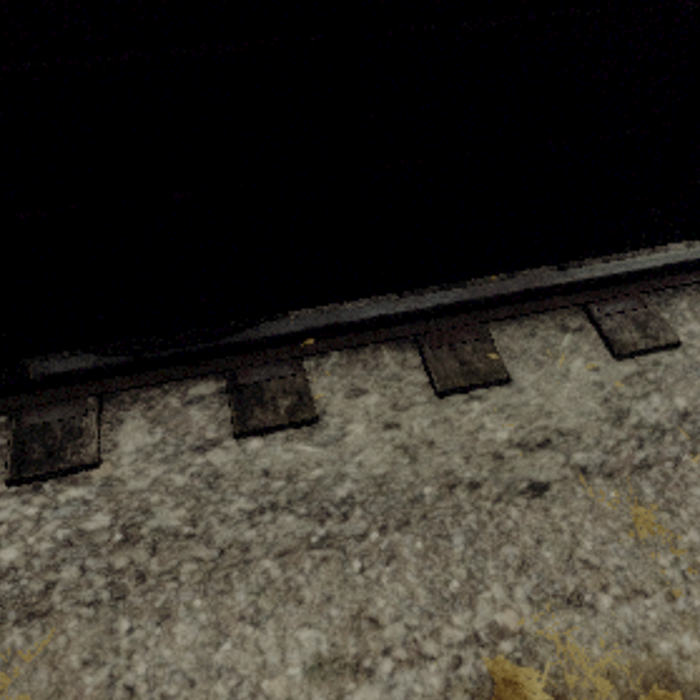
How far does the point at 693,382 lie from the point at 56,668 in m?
3.31

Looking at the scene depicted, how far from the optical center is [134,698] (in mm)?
3546

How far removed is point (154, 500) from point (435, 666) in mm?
1425

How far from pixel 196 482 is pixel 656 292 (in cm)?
285

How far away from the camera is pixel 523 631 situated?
3687mm

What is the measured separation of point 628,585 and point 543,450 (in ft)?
2.32

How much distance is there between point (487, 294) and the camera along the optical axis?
446 cm

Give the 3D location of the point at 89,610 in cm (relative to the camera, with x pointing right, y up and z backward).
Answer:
(-109, -105, -377)

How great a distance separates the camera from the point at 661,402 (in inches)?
170

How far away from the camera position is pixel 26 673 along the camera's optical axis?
3.61m

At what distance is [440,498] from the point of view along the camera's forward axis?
159 inches

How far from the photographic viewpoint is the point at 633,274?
4.63 meters

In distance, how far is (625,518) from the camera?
403 centimetres

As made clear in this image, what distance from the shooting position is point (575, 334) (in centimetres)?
458

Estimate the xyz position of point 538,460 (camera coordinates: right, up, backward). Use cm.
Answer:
(96, -51, -415)

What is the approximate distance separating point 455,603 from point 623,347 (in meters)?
1.66

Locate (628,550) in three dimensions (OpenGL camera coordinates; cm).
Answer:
(131, -88, -391)
